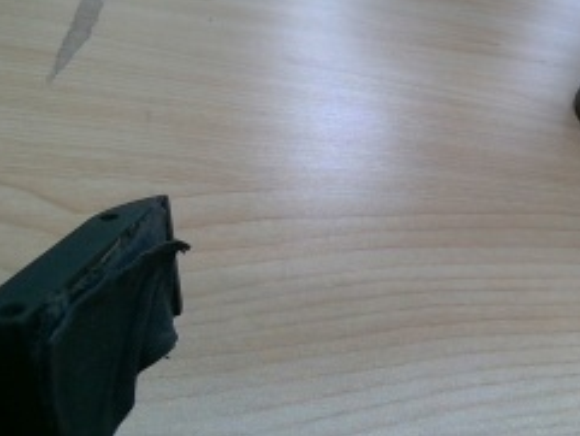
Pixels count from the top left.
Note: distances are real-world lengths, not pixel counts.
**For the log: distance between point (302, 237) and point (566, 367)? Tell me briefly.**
Best guess: 9.0 cm.

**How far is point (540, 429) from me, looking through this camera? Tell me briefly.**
Around 13.1 cm.

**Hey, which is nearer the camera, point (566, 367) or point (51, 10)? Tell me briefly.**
That's point (566, 367).

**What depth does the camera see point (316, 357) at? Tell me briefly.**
Close to 13.8 cm.

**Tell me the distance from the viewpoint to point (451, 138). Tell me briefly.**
Roughly 22.7 cm.

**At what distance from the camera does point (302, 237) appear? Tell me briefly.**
The camera is 16.9 cm from point (302, 237).

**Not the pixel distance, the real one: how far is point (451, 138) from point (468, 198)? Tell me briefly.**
4.1 cm or so.

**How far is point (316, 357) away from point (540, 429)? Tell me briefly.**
6.3 cm or so.

